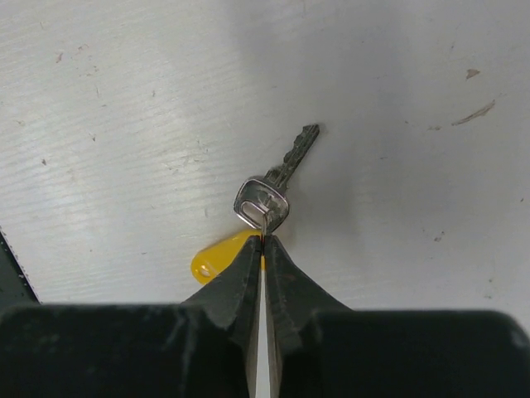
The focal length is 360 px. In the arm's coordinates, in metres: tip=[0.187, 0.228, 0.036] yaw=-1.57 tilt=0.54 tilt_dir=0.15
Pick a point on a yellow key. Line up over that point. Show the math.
Yellow key: pixel (277, 182)
Where the gripper would land: (265, 229)
Gap right in the picture ≈ 0.005 m
Gap up in the picture ≈ 0.022 m
Picture right, in the arm's axes = (cos(yaw), sin(yaw)) = (cos(-1.57), sin(-1.57)) = (0.001, -1.000)
Picture up, in the arm's axes = (-sin(yaw), cos(yaw)) = (1.000, 0.001)
Move = gap right × picture right + gap up × picture up = 0.005 × (0.001, -1.000) + 0.022 × (1.000, 0.001) = (0.022, -0.005) m
New position = tip + move = (0.187, 0.228) + (0.022, -0.005) = (0.209, 0.223) m
Distance to move = √(0.022² + (-0.005)²) = 0.023 m
Lined up already (within 0.02 m)? 0.023 ≥ 0.02, so no
